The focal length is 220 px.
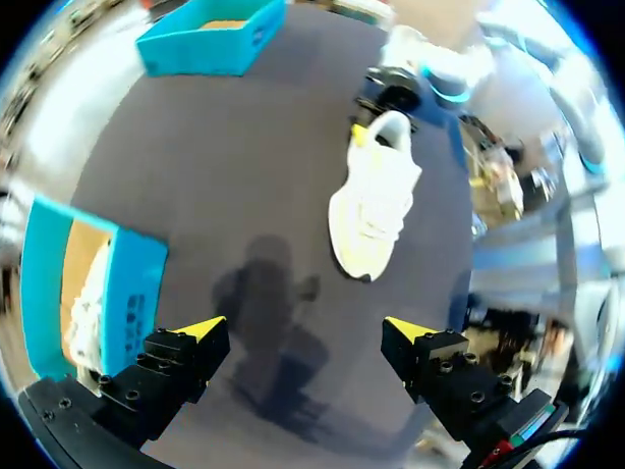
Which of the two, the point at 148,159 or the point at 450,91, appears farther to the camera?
the point at 450,91

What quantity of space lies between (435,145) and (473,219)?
2.718 feet

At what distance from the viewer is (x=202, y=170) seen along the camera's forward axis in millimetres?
331

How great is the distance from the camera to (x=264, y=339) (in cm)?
30.7

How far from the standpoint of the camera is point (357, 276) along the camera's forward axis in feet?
0.981

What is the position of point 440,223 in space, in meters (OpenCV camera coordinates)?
(0.287, -0.025, 0.422)

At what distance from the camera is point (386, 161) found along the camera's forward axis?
296mm

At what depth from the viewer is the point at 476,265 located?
65.2 centimetres

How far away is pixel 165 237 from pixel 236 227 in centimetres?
12.8

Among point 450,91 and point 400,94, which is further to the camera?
point 450,91

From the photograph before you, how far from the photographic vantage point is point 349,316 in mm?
343

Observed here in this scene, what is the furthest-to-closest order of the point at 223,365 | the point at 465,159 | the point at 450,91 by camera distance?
the point at 465,159, the point at 450,91, the point at 223,365

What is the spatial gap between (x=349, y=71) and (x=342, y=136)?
0.825 ft

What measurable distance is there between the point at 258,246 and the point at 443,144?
54.6 centimetres

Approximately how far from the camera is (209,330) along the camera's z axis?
8.6 centimetres

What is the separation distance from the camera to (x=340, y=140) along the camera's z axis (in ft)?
1.315

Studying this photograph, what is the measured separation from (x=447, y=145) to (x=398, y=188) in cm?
37.0

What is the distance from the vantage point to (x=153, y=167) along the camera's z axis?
0.310 metres

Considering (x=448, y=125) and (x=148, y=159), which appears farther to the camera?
(x=448, y=125)

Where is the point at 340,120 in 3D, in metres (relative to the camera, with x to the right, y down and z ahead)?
(0.061, -0.242, 0.412)

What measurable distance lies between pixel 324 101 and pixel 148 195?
0.408 meters

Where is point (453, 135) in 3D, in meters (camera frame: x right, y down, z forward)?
(0.435, -0.307, 0.506)

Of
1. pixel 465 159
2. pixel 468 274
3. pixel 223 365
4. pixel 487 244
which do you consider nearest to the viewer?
pixel 223 365
